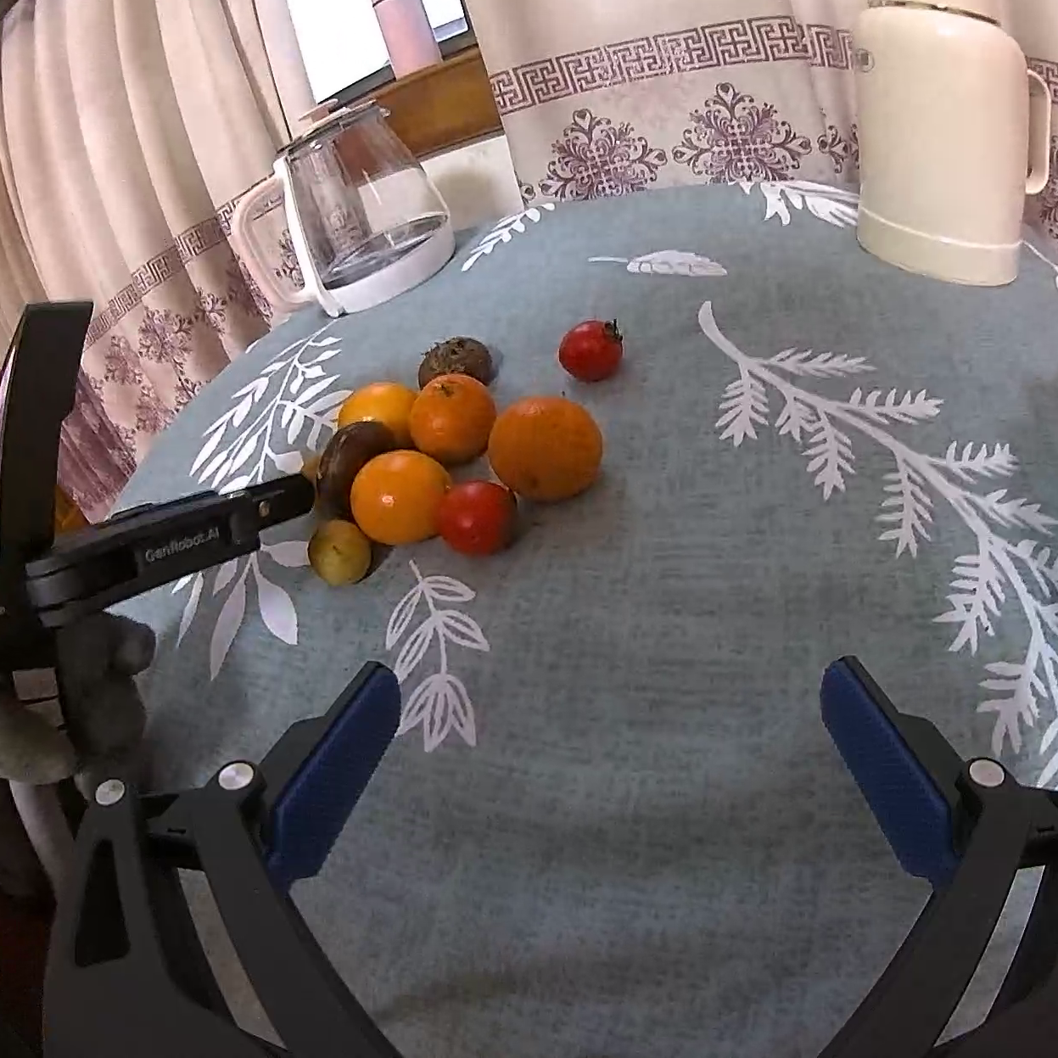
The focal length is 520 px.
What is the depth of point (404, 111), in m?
0.476
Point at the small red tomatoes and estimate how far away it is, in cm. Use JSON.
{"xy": [590, 350], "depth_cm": 23.0}
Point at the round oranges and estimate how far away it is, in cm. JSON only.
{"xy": [544, 448], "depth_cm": 17.3}
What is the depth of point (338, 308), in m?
0.428
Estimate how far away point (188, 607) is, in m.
0.200
